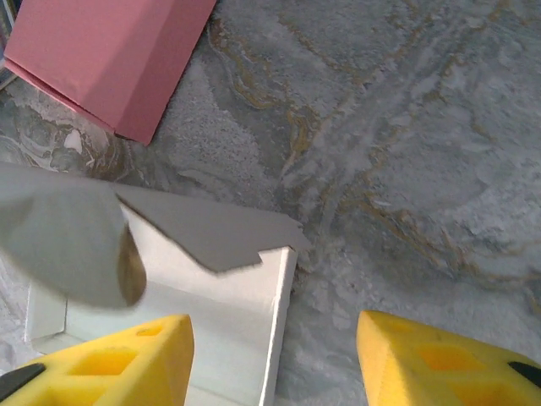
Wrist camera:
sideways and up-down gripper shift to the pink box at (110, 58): 11.3 centimeters to the left; 6.6 centimeters up
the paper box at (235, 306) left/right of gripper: left
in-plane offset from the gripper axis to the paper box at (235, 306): 2.6 centimeters to the left; 9.2 centimeters down
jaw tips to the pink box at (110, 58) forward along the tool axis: 18.0 centimeters
